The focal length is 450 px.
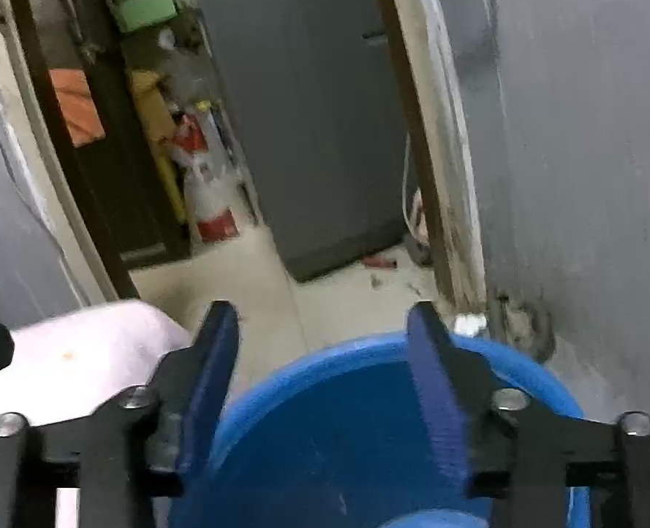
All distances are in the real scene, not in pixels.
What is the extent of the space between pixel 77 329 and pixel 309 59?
35.14 inches

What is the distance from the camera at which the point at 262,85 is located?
1.00m

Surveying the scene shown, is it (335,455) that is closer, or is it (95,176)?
(335,455)

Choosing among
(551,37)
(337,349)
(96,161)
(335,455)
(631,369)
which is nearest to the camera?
(337,349)

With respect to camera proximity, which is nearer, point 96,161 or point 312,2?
point 312,2

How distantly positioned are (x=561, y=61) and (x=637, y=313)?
0.40 metres

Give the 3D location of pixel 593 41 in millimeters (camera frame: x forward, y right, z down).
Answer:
(459, 358, -276)

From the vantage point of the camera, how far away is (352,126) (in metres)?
1.10

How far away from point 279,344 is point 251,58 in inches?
27.27

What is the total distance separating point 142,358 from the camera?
0.29m

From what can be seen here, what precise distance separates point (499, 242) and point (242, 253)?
930 millimetres

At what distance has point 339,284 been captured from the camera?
1243 millimetres

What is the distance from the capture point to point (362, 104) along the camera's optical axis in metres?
1.08

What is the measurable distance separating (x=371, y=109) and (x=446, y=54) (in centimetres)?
41.3

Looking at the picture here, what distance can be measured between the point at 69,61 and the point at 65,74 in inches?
2.16

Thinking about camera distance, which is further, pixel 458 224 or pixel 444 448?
pixel 458 224

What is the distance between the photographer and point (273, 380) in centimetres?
35.5

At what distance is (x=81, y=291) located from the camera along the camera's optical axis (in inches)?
29.77

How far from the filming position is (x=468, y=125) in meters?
0.76

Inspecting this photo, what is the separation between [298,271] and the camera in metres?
1.26

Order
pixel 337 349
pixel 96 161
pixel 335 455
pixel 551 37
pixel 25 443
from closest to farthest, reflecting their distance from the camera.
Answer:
pixel 25 443 → pixel 337 349 → pixel 335 455 → pixel 551 37 → pixel 96 161

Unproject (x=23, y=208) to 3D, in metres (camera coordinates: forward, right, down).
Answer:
(0.662, -0.533, -0.079)

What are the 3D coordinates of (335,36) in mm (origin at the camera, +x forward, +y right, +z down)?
(996, 29, -553)
